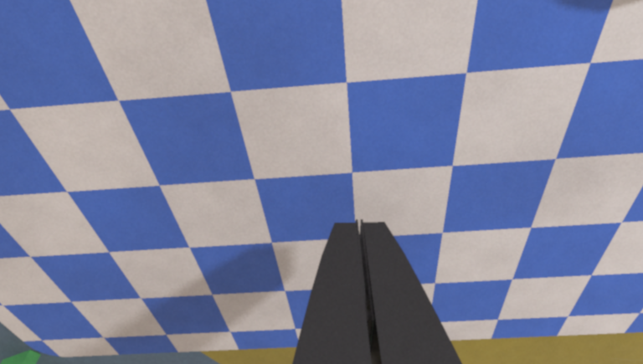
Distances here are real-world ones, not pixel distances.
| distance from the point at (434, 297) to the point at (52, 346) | 18.9 cm |
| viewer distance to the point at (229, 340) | 19.9 cm |
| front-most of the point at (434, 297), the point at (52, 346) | the point at (434, 297) |
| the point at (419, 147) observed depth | 12.1 cm |
